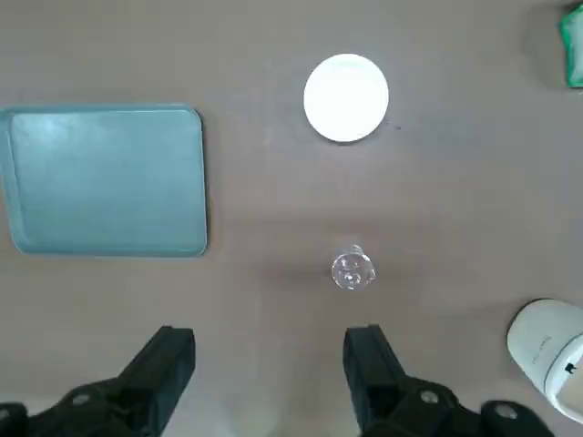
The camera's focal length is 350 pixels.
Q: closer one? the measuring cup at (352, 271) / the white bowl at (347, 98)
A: the white bowl
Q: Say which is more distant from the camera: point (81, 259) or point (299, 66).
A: point (81, 259)
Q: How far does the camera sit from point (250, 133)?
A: 55.8 cm
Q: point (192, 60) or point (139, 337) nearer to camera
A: point (192, 60)
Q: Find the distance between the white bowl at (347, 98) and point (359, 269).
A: 27.2 cm
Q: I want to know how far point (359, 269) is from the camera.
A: 58.8 cm
